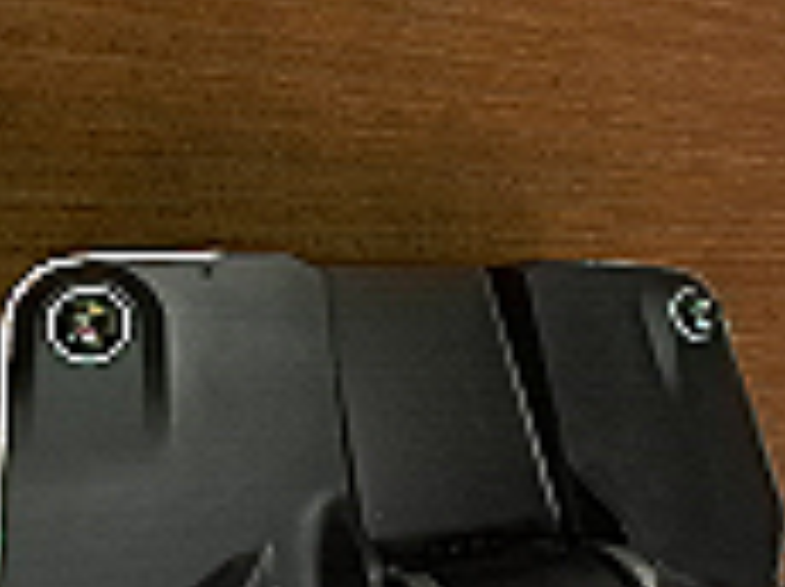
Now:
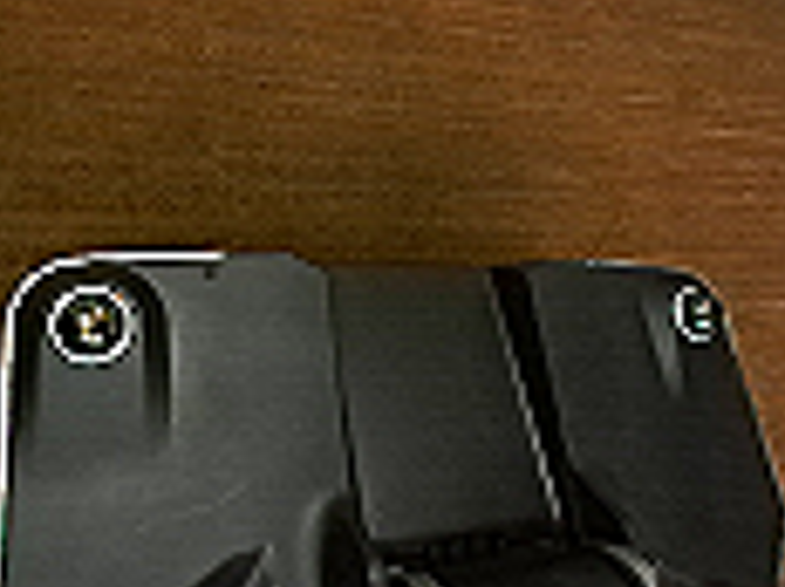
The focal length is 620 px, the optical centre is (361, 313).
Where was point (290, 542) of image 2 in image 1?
[289, 543]
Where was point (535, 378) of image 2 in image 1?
[535, 385]
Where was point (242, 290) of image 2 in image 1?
[240, 290]
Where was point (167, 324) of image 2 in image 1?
[165, 324]
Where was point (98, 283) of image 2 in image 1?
[97, 283]
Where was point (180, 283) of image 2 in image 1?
[178, 283]
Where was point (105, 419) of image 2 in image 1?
[104, 420]
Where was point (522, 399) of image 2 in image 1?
[522, 405]
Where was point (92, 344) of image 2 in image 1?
[91, 344]
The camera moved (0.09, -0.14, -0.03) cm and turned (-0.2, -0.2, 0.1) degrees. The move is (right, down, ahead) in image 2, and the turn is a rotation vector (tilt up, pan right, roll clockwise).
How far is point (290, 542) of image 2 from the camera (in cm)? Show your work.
In image 1: (289, 543)
Lens distortion: small
Without the rotation = (289, 543) rotated by (0.2, 0.2, -0.1) degrees = (292, 541)
Parallax in x = 292 - 290 = 2 px, too small to triangulate
Depth by eye ≈ 42.4 cm
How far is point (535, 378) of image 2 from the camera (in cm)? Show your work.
In image 1: (535, 385)
Lens distortion: small
Without the rotation = (535, 385) rotated by (0.2, 0.2, -0.1) degrees = (537, 383)
Parallax in y = 383 - 378 = 5 px, too small to triangulate
Depth by eye ≈ 54.9 cm
